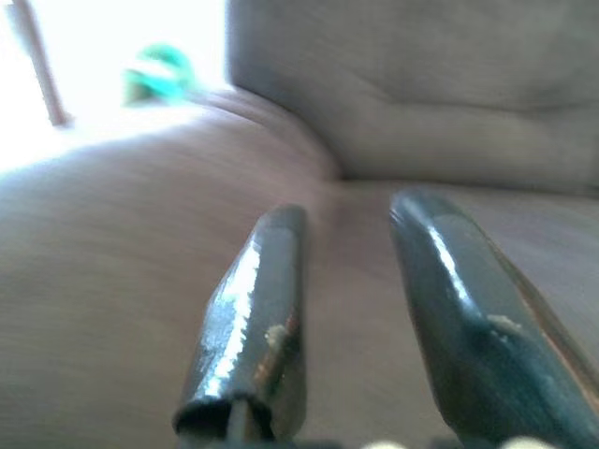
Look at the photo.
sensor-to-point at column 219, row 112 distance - 48 cm
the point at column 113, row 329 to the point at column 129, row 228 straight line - 7 cm
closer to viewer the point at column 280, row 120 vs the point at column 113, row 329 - the point at column 113, row 329
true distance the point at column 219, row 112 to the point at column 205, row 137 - 11 cm
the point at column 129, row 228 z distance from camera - 23 cm
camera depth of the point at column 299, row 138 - 56 cm
